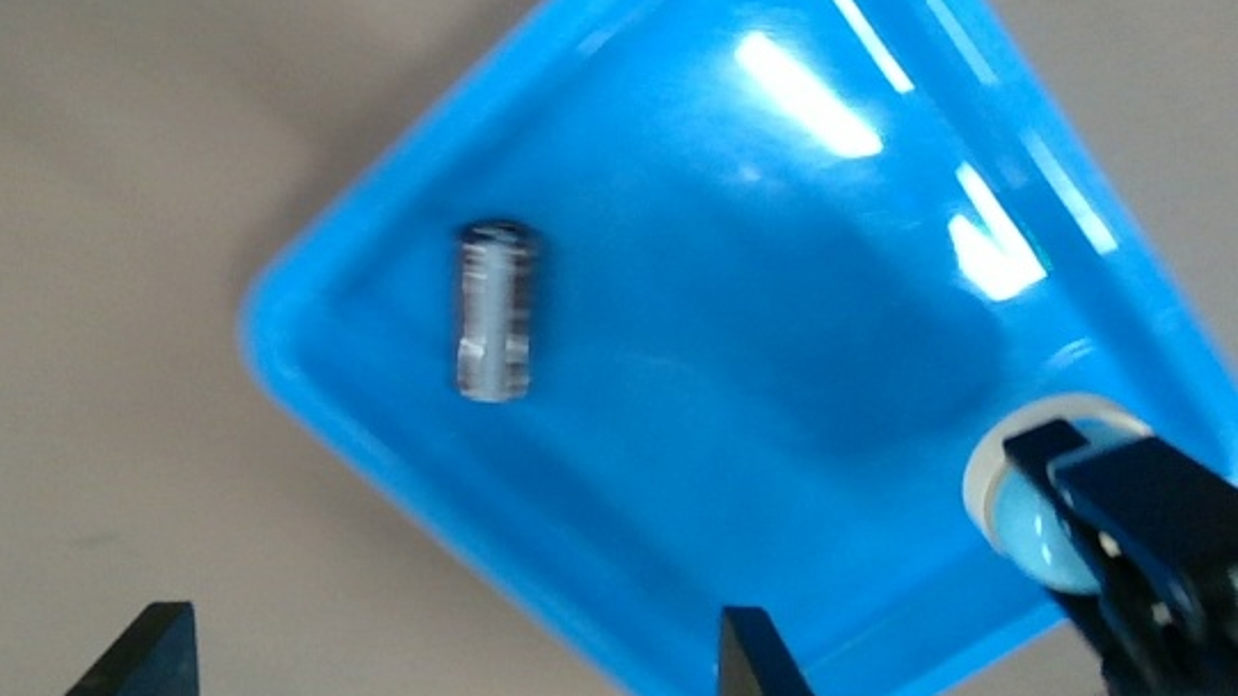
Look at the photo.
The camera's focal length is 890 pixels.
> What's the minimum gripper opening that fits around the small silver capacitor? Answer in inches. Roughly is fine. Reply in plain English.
Around 1 inch across.
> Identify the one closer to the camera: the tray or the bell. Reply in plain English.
the bell
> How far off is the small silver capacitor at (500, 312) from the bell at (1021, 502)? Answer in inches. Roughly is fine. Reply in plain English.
Close to 7 inches.
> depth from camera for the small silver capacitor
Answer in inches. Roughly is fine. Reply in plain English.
It's roughly 12 inches from the lens.
